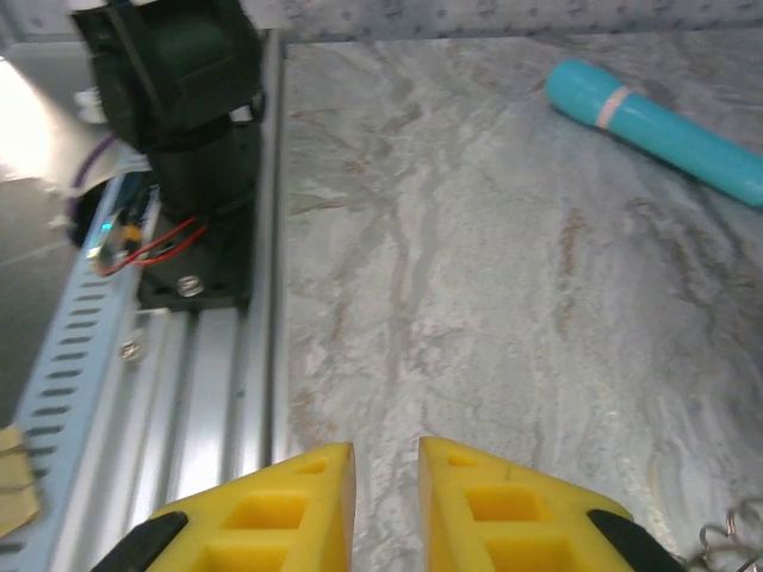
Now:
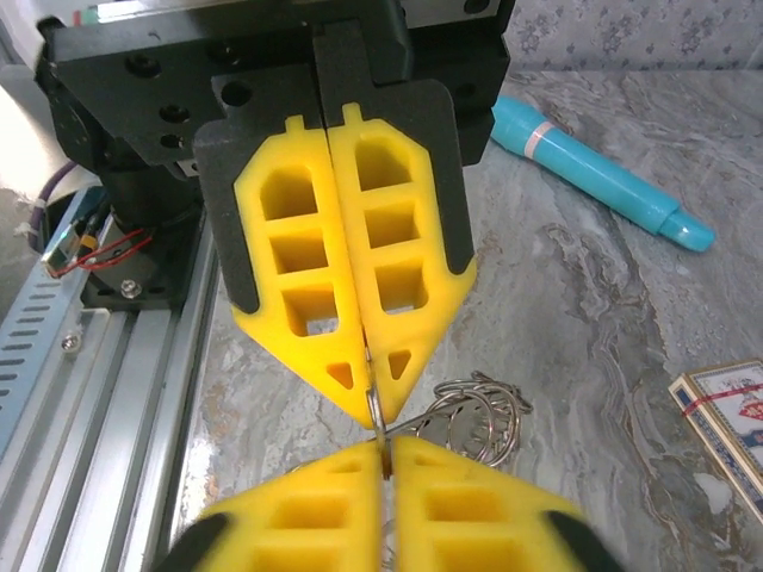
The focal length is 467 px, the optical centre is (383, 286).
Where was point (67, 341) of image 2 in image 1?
[127, 348]
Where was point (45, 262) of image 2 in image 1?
[91, 260]
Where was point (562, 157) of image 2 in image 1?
[644, 125]
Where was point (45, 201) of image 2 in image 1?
[77, 190]
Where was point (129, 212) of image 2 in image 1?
[178, 199]
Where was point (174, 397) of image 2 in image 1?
[256, 408]
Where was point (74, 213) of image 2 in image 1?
[113, 203]
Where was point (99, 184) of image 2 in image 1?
[139, 168]
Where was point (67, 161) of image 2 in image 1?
[96, 144]
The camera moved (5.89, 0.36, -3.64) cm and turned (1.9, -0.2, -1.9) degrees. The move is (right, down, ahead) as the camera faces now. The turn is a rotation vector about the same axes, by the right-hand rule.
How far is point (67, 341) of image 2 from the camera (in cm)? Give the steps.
Same point in image 1: (127, 348)
Lens distortion: small
With the camera's turn undone = (127, 348) rotated by (-1.9, 0.2, 1.9) degrees = (126, 355)
Disparity in x = 126 - 67 = 59 px
Pixels from centre = 126 - 383 = -257 px
Depth = (focal length * move right - pixels from centre * move ahead) / disparity = (467 * 5.89 - (-257) * (-3.64)) / 59 = (2750.63 - 935.48) / 59 = 1815.15 / 59 = 30.8 cm
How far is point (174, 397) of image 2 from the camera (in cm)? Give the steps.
Same point in image 1: (256, 408)
Lens distortion: small
With the camera's turn undone = (256, 408) rotated by (-1.9, 0.2, 1.9) degrees = (252, 420)
Disparity in x = 252 - 174 = 78 px
Pixels from centre = 252 - 383 = -131 px
Depth = (focal length * move right - pixels from centre * move ahead) / disparity = (467 * 5.89 - (-131) * (-3.64)) / 78 = (2750.63 - 476.84) / 78 = 2273.79 / 78 = 29.2 cm
